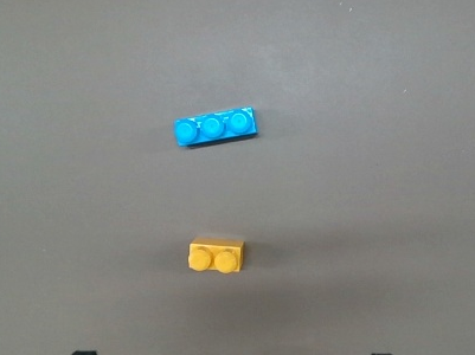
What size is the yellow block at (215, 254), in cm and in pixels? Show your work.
Actual size ≈ 6.3 cm
Opposite edges: (190, 253), (242, 257)
Apparent size = √((242 - 190)² + (257 - 253)²) = 52 px
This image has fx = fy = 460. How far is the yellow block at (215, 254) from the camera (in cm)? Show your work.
Distance from the camera = focal length × actual size / apparent size = 460 × 6.3 / 52 = 55.7 cm
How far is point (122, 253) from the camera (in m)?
0.602
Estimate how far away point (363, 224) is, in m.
0.584
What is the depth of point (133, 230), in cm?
59.8
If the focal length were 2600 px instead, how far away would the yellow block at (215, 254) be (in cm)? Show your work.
Distance from the camera = focal length × actual size / apparent size = 2600 × 6.3 / 52 = 315.0 cm
